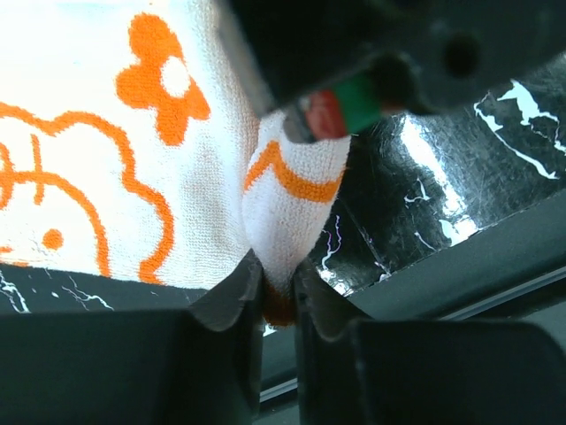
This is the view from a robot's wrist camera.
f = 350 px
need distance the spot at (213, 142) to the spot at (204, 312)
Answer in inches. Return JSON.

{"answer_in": 3.2}

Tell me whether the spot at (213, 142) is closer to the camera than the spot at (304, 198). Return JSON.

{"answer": false}

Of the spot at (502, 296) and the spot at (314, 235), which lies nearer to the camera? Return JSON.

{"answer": "spot at (314, 235)"}

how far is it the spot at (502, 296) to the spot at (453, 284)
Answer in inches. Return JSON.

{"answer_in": 0.9}

